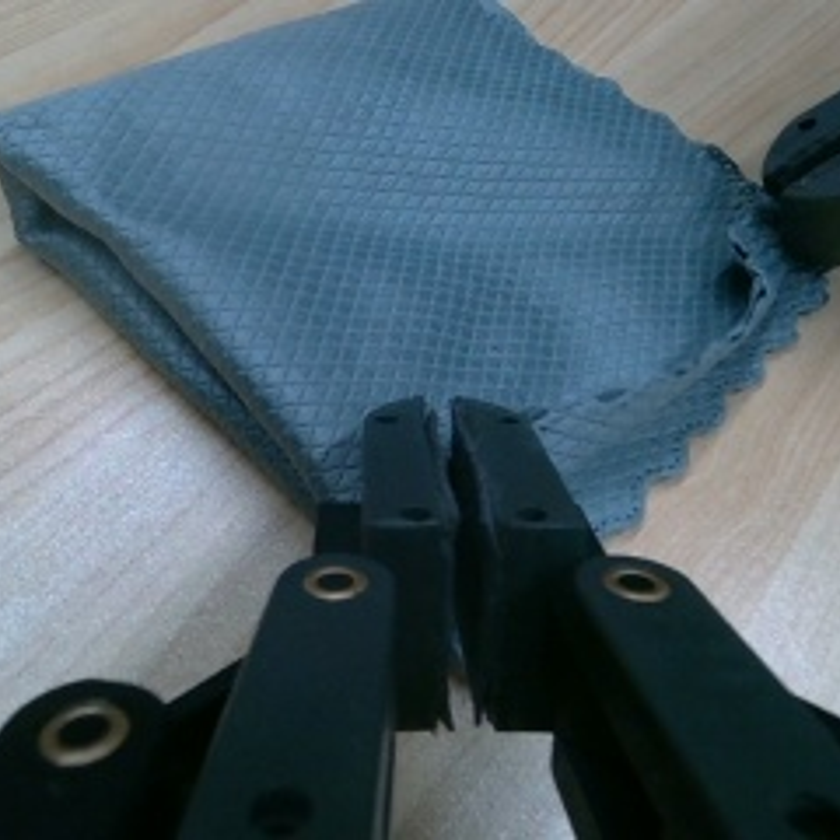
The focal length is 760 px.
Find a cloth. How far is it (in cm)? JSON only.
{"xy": [372, 215], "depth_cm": 12.7}
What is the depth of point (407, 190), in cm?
13.4
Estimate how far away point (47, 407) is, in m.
0.118
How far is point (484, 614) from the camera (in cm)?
7.6
